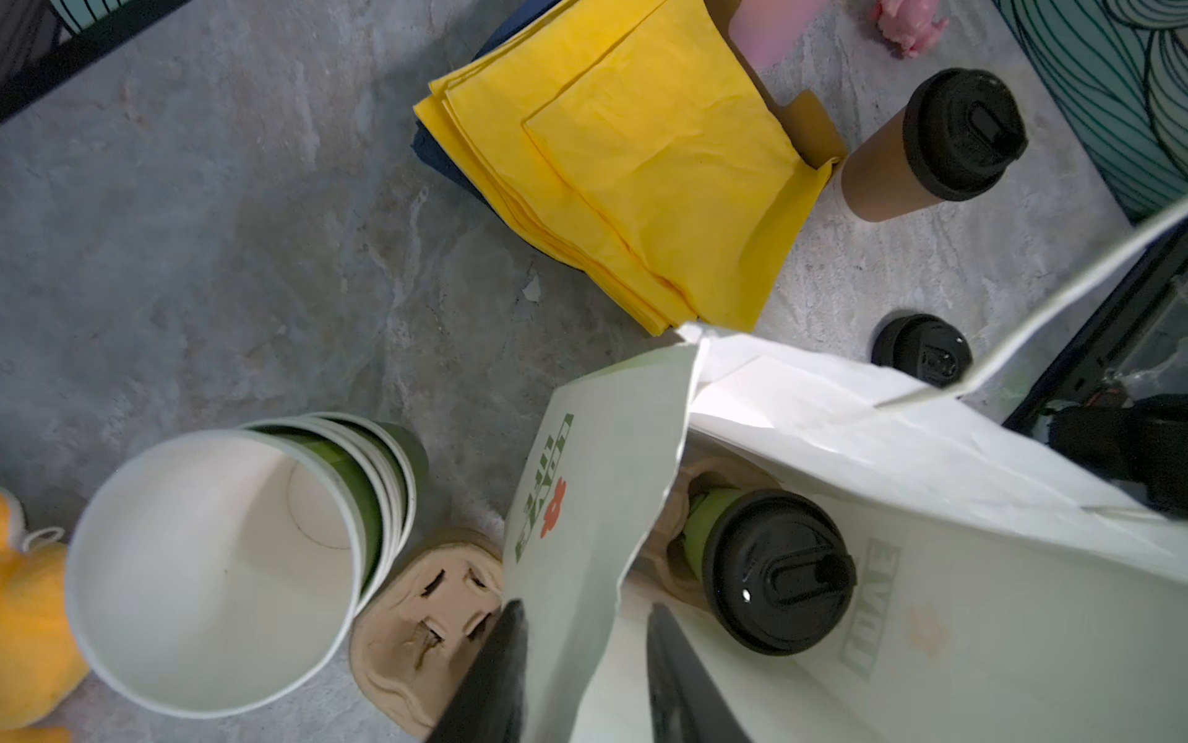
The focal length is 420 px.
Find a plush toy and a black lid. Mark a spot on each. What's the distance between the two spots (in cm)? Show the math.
Plush toy: at (909, 29), depth ≈ 38.0 cm
Black lid: at (963, 122), depth ≈ 29.8 cm
Difference across the image ≈ 13.0 cm
Depth difference = 38.0 − 29.8 = 8.2 cm
Total distance = √(difference across the image² + depth difference²) = √(13.0² + 8.2²) = 15.4 cm
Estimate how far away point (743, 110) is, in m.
0.344
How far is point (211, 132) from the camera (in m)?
0.308
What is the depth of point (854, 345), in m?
0.398
